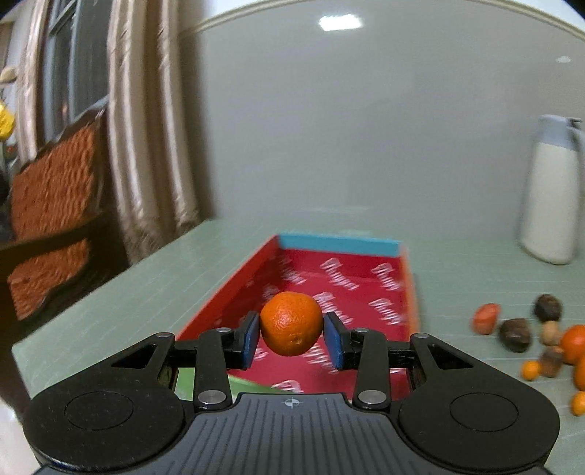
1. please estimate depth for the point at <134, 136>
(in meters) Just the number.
0.535
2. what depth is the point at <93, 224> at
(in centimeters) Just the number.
59.1
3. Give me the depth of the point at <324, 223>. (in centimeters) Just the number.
62.3
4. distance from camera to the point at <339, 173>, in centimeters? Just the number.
56.6
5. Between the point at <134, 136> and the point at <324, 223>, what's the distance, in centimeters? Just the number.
50.5
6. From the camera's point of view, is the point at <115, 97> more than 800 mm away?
no
